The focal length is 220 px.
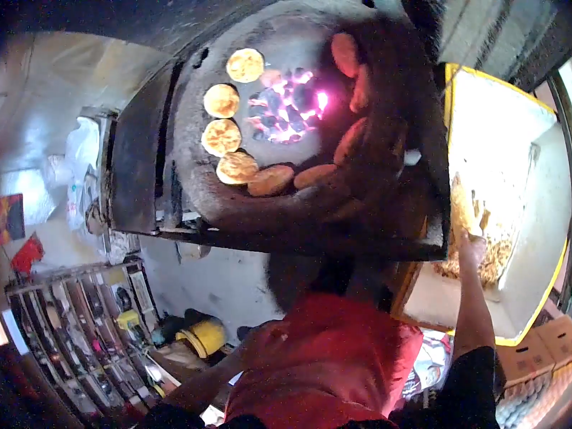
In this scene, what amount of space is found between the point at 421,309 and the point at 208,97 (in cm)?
76.8

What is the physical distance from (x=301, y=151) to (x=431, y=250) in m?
0.36

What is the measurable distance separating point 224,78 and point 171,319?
2.17m

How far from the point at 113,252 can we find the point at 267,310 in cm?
166.0

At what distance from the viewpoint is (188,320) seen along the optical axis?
1695mm

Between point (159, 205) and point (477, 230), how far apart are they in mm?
858

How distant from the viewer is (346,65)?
1.247 feet

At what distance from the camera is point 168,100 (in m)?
0.54

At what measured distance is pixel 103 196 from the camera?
31.52 inches

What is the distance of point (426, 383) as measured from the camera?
599 mm

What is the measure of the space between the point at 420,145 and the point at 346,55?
0.907 feet

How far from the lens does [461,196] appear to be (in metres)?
0.46

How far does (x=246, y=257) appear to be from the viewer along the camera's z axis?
1278 mm

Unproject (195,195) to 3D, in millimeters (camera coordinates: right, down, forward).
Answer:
(-201, -43, 457)

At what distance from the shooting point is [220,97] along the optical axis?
519 millimetres

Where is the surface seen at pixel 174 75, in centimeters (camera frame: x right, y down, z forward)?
(-36.0, -44.4, 53.2)

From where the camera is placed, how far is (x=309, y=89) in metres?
0.45

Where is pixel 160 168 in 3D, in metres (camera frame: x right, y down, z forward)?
(-0.355, -0.130, 0.535)
